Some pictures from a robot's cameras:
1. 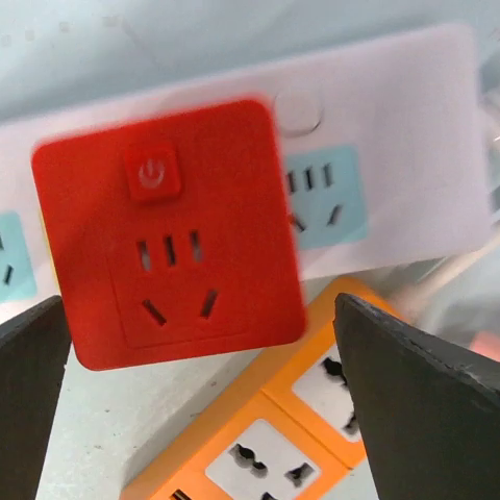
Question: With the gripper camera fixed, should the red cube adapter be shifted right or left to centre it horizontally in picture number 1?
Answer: Right

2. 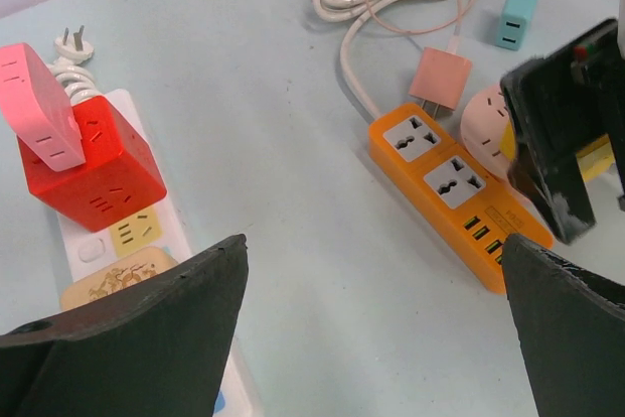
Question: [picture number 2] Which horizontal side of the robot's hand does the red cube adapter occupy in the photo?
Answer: Left

